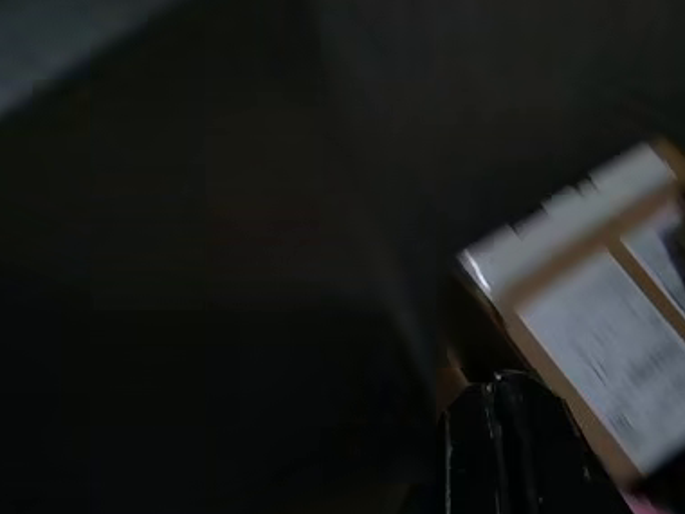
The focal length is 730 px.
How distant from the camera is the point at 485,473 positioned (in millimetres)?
81

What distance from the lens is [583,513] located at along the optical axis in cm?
7.3

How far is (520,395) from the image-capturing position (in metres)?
0.093

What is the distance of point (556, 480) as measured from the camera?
3.04 inches
